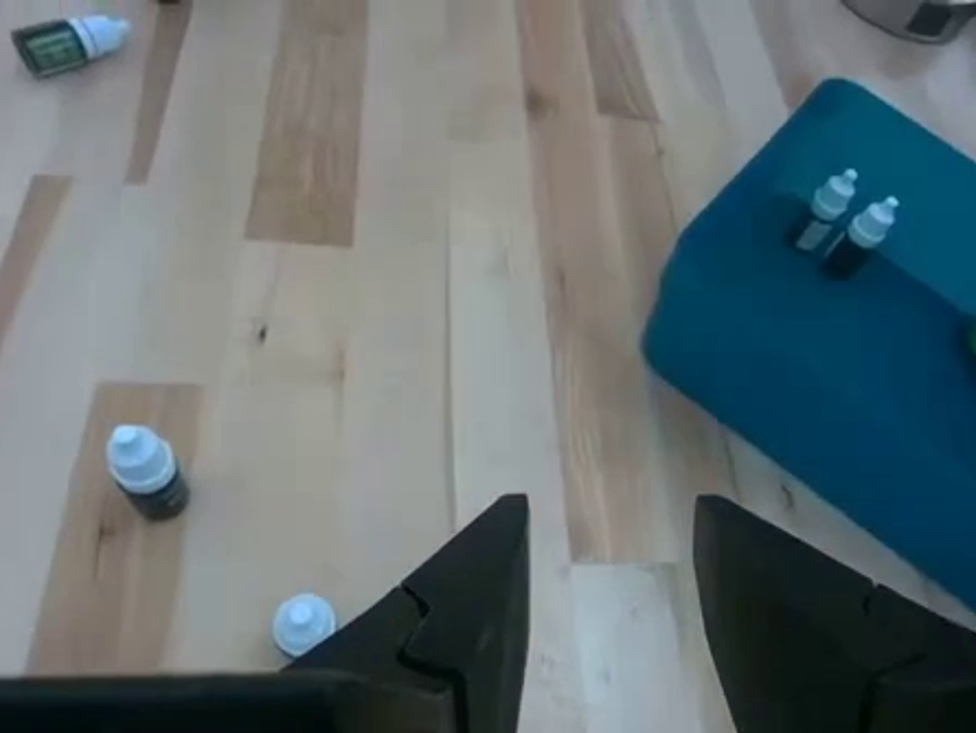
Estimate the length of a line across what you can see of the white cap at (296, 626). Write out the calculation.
Real span ≈ 1.9 cm
Edges: (274, 642), (328, 603)
Apparent span = √((328 − 274)² + (642 − 603)²) = 67 px
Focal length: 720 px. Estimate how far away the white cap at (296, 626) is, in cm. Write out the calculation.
Depth = focal length × real span / apparent span = 720 × 1.9 / 67 = 20.4 cm
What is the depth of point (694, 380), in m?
0.311
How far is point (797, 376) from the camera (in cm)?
26.9
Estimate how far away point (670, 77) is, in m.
0.443
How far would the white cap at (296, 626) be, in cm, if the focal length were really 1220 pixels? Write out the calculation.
Depth = focal length × real span / apparent span = 1220 × 1.9 / 67 = 34.6 cm
